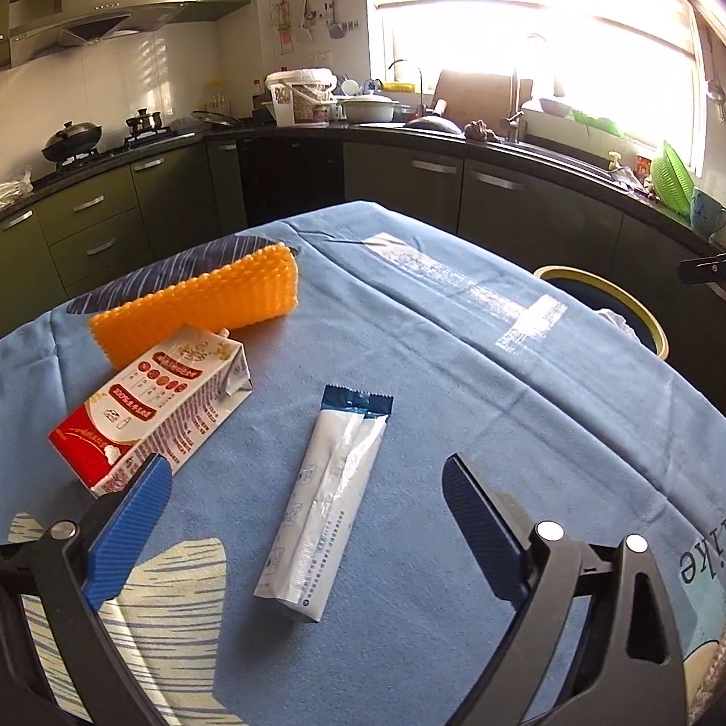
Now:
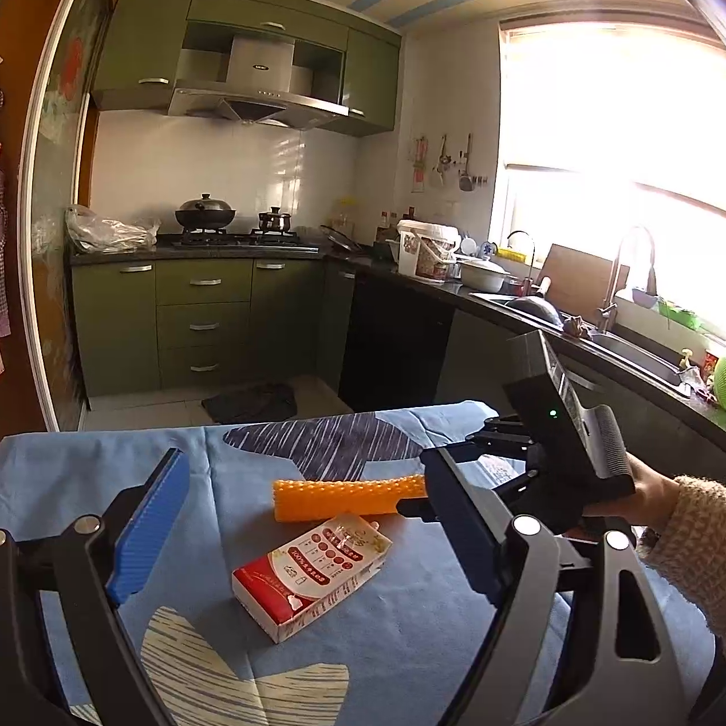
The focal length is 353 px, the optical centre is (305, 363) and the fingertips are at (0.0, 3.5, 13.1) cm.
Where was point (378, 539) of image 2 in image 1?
[223, 344]
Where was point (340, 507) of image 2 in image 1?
[171, 321]
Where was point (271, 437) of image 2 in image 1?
[115, 289]
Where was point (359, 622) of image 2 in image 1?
[229, 469]
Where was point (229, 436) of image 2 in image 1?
[73, 306]
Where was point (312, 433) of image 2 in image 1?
[160, 269]
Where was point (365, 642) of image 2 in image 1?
[241, 497]
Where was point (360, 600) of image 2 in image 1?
[226, 438]
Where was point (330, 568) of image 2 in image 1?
[159, 398]
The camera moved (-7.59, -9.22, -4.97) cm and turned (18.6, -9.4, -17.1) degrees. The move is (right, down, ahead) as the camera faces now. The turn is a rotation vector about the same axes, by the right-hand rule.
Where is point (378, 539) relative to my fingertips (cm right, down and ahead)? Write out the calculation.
In image 1: (223, 344)
Lens distortion: too large to triangulate
Depth ≈ 24.7 cm
Right of the camera ≈ 5.7 cm
Down from the camera ≈ 13.8 cm
Offset = (right, down, depth) − fingertips = (5.7, 13.8, 24.7) − (0.0, 3.5, 13.1) = (5.7, 10.3, 11.6) cm
Between the fingers? no
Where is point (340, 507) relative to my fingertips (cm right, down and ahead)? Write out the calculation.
In image 1: (171, 321)
Lens distortion: small
With the camera's turn undone = (171, 321) rotated by (-18.6, 9.4, 17.1) degrees = (234, 407)
Disparity in x = 234 − 340 = -106 px
Pixels from centre = 234 − 305 = -71 px
Depth = (focal length × move right − pixels from centre × move ahead) / disparity = (353 × (-7.59) − (-71) × (-4.97)) / (-106) = (-2679.27 − 352.87) / (-106) = -3032.14 / (-106) = 28.6 cm
Right of the camera ≈ 3.0 cm
Down from the camera ≈ 12.5 cm
Offset = (right, down, depth) − fingertips = (3.0, 12.5, 28.6) − (0.0, 3.5, 13.1) = (3.0, 9.0, 15.5) cm
Between the fingers? no
